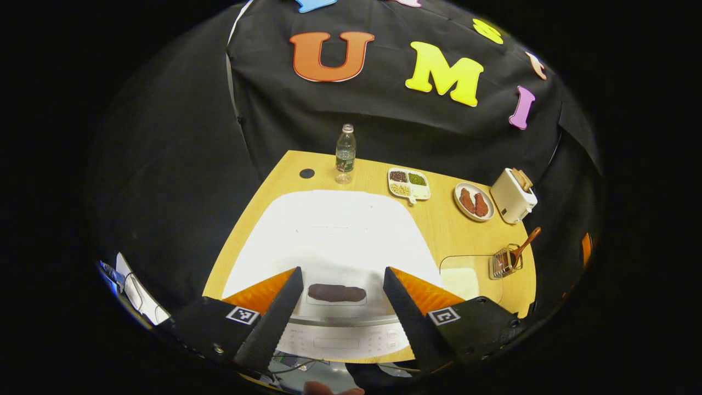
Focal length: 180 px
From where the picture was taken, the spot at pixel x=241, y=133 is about 64.6 cm away.
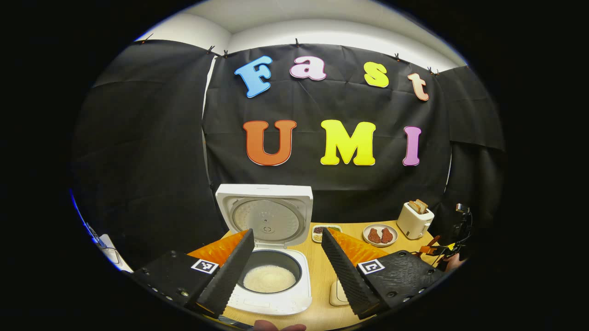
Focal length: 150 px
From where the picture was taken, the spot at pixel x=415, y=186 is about 68.7 cm away.
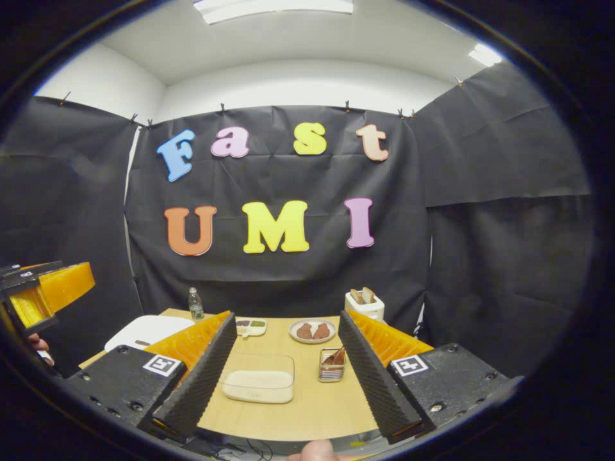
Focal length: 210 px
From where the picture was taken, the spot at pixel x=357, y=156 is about 115.4 cm away.
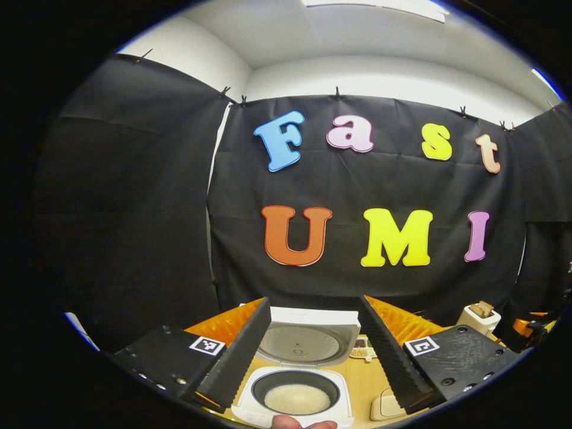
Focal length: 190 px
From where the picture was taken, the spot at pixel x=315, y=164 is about 82.9 cm away.
